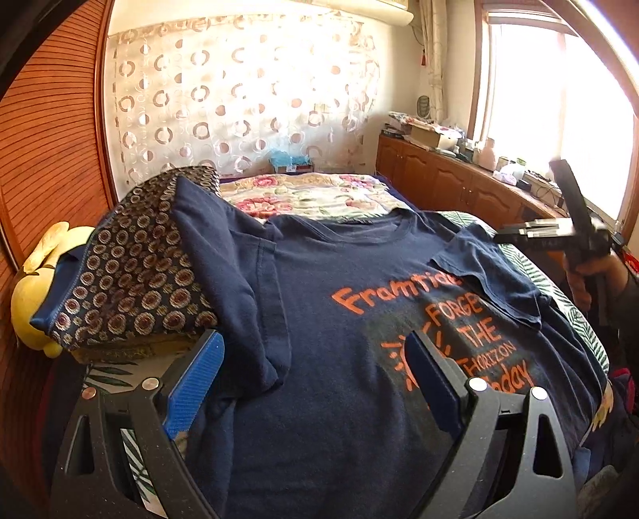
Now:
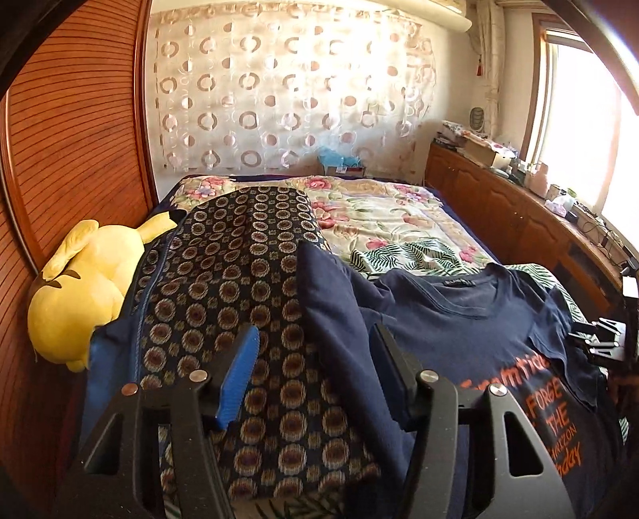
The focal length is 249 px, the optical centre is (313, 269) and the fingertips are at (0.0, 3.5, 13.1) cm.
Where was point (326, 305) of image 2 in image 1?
[187, 207]
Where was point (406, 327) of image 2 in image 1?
[287, 251]
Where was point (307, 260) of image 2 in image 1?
[181, 189]
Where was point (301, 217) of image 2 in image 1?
[203, 182]
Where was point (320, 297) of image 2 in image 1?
[183, 203]
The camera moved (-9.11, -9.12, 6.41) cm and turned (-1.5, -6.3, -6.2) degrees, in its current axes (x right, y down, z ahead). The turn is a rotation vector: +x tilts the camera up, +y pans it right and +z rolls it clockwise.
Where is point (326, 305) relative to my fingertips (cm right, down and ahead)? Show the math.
Match in image 1: (187, 207)
Lens distortion: too large to triangulate
Depth ≈ 14.1 cm
Right of the camera = (x − centre x) × depth ÷ focal length = (326 − 313) × 14.1 ÷ 249 = 0.7 cm
Down from the camera = (y − centre y) × depth ÷ focal length = (305 − 269) × 14.1 ÷ 249 = 2.0 cm
From the fingertips = (right, down, depth) − fingertips = (0.7, 2.0, 14.1) − (0.0, 3.5, 13.1) = (0.7, -1.5, 1.0) cm
Between the fingers? maybe
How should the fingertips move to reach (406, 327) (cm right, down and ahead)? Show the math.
Match in image 1: (287, 251)
Lens distortion: too large to triangulate
Depth ≈ 24.0 cm
Right of the camera ≈ 9.6 cm
Down from the camera ≈ 6.1 cm
From the fingertips = (right, down, depth) − fingertips = (9.6, 6.1, 24.0) − (0.0, 3.5, 13.1) = (9.6, 2.6, 10.9) cm
Between the fingers? no
